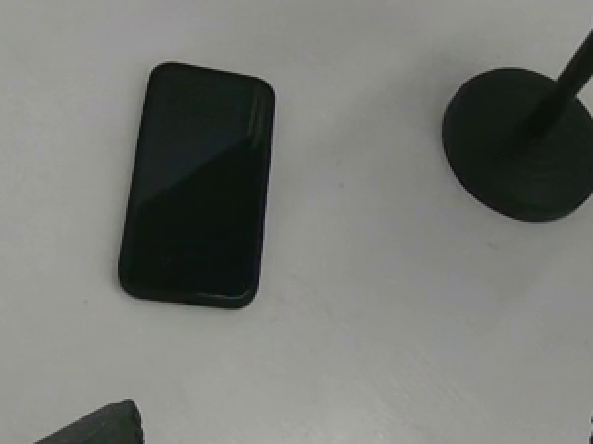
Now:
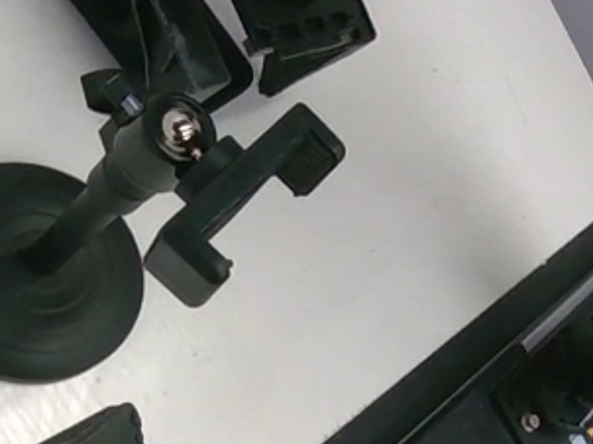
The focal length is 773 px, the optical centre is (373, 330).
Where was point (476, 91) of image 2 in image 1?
out of view
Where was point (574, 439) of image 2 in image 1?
out of view
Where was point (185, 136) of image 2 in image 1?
moved
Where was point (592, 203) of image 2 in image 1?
out of view
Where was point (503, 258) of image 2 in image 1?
out of view
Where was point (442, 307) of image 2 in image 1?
out of view
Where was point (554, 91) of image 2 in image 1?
out of view
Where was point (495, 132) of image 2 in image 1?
out of view
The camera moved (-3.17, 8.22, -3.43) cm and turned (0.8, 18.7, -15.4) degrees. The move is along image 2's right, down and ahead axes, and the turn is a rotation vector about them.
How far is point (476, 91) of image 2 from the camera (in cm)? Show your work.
In image 1: out of view, so can't triangulate
Estimated depth ≈ 64.5 cm
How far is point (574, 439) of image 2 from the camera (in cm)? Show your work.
In image 1: out of view, so can't triangulate
Estimated depth ≈ 61.0 cm
